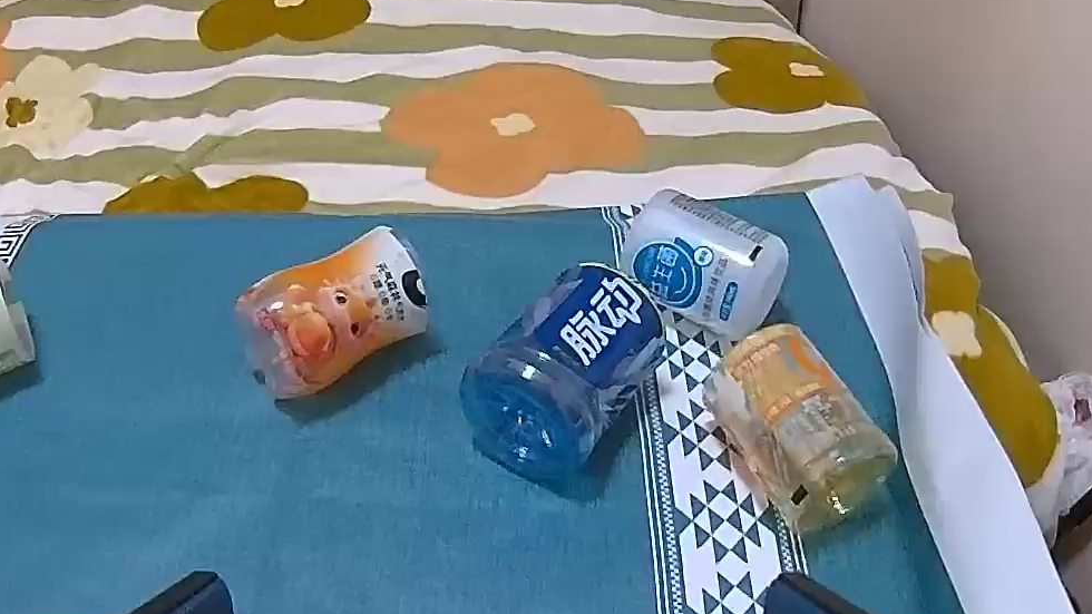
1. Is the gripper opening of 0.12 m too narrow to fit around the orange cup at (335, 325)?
No
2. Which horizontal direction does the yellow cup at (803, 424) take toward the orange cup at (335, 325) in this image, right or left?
Left
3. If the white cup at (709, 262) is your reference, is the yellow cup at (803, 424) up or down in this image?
Down
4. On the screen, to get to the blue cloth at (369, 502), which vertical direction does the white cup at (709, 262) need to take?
Down
